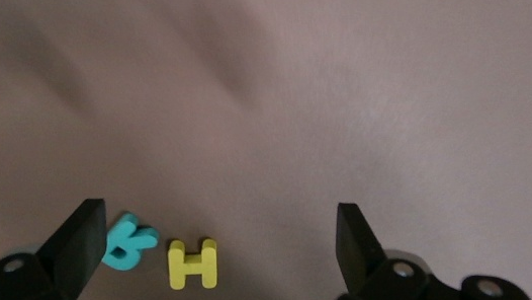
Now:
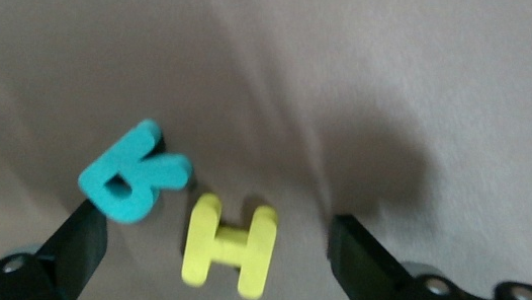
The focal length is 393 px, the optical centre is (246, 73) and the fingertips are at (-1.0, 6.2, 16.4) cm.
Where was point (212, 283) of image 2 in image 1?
[188, 286]
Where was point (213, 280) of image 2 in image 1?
[188, 284]
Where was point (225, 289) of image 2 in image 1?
[196, 287]
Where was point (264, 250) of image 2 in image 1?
[211, 262]
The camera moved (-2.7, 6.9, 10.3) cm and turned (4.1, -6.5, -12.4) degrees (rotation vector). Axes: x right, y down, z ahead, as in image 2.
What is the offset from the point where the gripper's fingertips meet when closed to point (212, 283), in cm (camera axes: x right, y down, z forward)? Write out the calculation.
Match in image 1: (188, 286)
Lens distortion: small
With the camera's turn undone = (188, 286) rotated by (-4.1, 6.5, 12.4) degrees = (183, 306)
Disparity in x = 183 − 212 = -29 px
Pixels from centre = 183 − 246 = -63 px
Depth = (focal length × move right − pixels from centre × move ahead) ÷ disparity = (393 × (-2.7) − (-63) × 10.3) ÷ (-29) = (-1061.1 − (-648.9)) ÷ (-29) = -412.2 ÷ (-29) = 14.2 cm
Right of the camera = (x − centre x) × depth ÷ focal length = (212 − 246) × 14.2 ÷ 393 = -1.2 cm
Down from the camera = (y − centre y) × depth ÷ focal length = (283 − 73) × 14.2 ÷ 393 = 7.6 cm
From the fingertips = (right, down, depth) − fingertips = (-1.2, 7.6, 14.2) − (-1.0, 6.2, 16.4) = (-0.2, 1.4, -2.2) cm
If I closed now, would that point be between the fingertips? maybe
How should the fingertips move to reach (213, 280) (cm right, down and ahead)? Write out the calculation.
Match in image 1: (188, 284)
Lens distortion: small
With the camera's turn undone = (188, 284) rotated by (-4.1, 6.5, 12.4) degrees = (183, 304)
Disparity in x = 183 − 213 = -30 px
Pixels from centre = 183 − 246 = -63 px
Depth = (focal length × move right − pixels from centre × move ahead) ÷ disparity = (393 × (-2.7) − (-63) × 10.3) ÷ (-30) = (-1061.1 − (-648.9)) ÷ (-30) = -412.2 ÷ (-30) = 13.7 cm
Right of the camera = (x − centre x) × depth ÷ focal length = (213 − 246) × 13.7 ÷ 393 = -1.2 cm
Down from the camera = (y − centre y) × depth ÷ focal length = (280 − 73) × 13.7 ÷ 393 = 7.2 cm
From the fingertips = (right, down, depth) − fingertips = (-1.2, 7.2, 13.7) − (-1.0, 6.2, 16.4) = (-0.2, 1.0, -2.7) cm
If I closed now, would that point be between the fingertips? maybe
